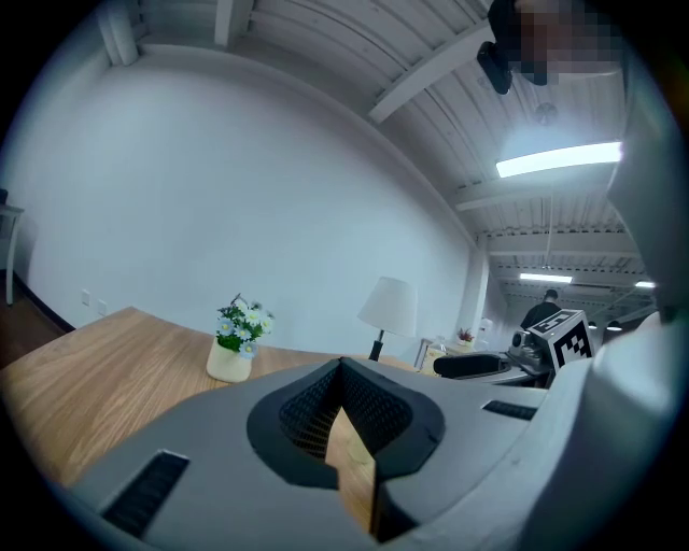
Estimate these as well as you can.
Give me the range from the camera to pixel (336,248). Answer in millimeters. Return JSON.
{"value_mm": 1038}
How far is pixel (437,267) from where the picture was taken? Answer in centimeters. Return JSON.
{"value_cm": 159.7}
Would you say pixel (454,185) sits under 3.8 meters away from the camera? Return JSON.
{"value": true}
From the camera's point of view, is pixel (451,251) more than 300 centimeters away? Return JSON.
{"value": false}
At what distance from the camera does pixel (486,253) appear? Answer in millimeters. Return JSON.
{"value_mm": 2046}
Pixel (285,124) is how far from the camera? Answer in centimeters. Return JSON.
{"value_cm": 82.1}
